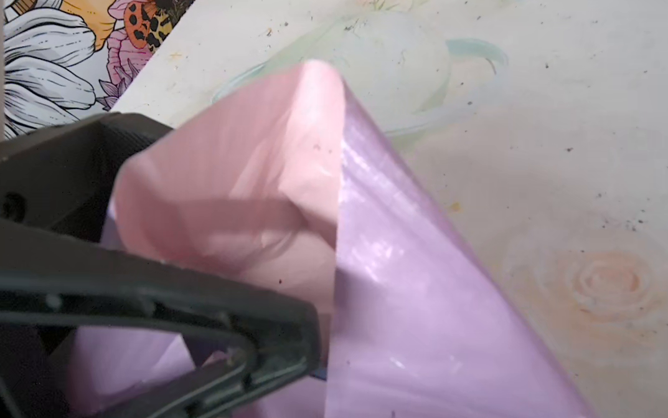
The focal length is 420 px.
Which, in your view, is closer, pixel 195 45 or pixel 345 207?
pixel 345 207

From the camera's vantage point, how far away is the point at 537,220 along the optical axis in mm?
249

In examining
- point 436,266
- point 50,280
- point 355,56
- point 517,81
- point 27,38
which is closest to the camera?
point 50,280

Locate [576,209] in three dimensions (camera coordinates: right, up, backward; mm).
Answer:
(132, -2, -244)

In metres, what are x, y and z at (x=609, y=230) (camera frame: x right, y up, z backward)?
(0.143, -0.012, -0.233)

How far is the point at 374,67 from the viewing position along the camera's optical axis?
36.7 centimetres

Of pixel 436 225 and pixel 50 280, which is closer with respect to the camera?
pixel 50 280

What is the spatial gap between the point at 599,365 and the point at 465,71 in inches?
8.11

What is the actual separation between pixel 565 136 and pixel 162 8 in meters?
0.553

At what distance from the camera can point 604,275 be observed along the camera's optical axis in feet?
0.729

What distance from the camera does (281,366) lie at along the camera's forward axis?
0.082m

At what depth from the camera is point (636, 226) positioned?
9.03 inches

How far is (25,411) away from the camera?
77 millimetres

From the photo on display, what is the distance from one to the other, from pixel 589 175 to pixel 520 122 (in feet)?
0.179

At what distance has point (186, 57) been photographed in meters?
0.502

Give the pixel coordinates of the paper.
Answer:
(423, 337)

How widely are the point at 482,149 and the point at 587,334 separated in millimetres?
123

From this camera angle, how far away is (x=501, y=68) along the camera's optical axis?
0.315m
